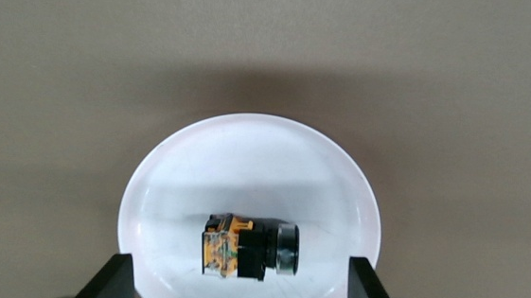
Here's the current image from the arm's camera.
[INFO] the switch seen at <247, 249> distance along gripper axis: 81 mm
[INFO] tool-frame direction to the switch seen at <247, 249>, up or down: down
